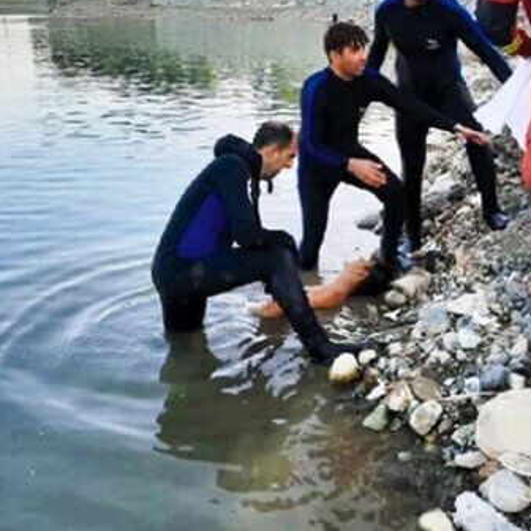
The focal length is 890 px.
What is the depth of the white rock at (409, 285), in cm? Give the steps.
Opposite edges: (398, 292), (430, 273)
Real span ≈ 26.9 cm
Span in pixels = √((430 - 398)² + (292 - 273)²) = 37 px
Distance from the camera = focal length · real span / span in pixels = 890 · 26.9 / 37 = 647.1 cm
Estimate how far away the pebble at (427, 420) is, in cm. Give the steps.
Opposite edges: (437, 401), (412, 430)
Real span ≈ 19.1 cm
Span in pixels = √((437 - 412)² + (430 - 401)²) = 38 px
Distance from the camera = focal length · real span / span in pixels = 890 · 19.1 / 38 = 447.3 cm
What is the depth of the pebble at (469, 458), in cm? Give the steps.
Opposite edges: (452, 460), (488, 459)
Real span ≈ 16.3 cm
Span in pixels = √((488 - 452)² + (460 - 459)²) = 36 px
Distance from the camera = focal length · real span / span in pixels = 890 · 16.3 / 36 = 403.0 cm
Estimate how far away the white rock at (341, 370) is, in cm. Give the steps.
Opposite edges: (328, 368), (360, 368)
Real span ≈ 18.2 cm
Span in pixels = 360 - 328 = 32 px
Distance from the camera = focal length · real span / span in pixels = 890 · 18.2 / 32 = 506.2 cm
